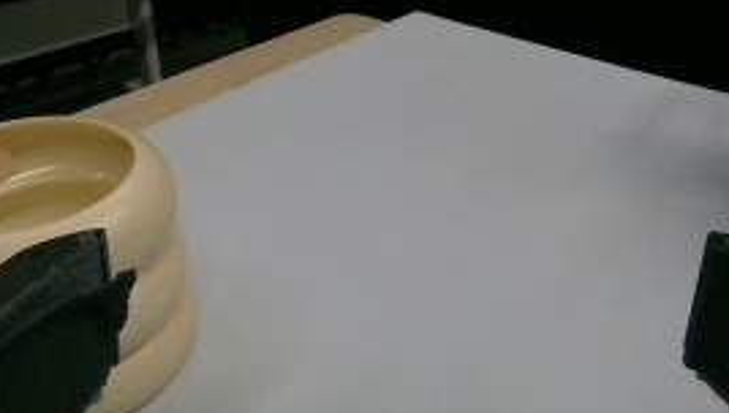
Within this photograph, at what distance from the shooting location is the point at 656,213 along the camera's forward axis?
0.393m

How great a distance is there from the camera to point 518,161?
435 mm

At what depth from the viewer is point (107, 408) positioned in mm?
230

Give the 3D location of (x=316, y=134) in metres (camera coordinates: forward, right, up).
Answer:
(0.448, -0.036, 0.055)

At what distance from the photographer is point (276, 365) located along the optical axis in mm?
271

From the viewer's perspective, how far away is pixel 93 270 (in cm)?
7.9

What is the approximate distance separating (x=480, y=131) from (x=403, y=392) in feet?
0.858

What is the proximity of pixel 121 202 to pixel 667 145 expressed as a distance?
42.1 cm

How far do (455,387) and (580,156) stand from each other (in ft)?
0.813

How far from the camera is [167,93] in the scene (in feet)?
1.756

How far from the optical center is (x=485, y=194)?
39.8 centimetres

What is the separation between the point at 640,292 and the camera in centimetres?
33.0

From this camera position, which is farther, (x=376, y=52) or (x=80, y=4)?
(x=80, y=4)

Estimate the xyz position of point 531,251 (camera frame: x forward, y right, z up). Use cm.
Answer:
(35.3, 9.9, -2.7)

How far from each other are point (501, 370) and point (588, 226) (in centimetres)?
14.1

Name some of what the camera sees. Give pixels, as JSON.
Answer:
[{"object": "pot", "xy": [28, 224]}]

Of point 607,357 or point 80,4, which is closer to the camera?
point 607,357

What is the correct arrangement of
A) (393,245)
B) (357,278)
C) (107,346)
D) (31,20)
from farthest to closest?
(31,20) → (393,245) → (357,278) → (107,346)
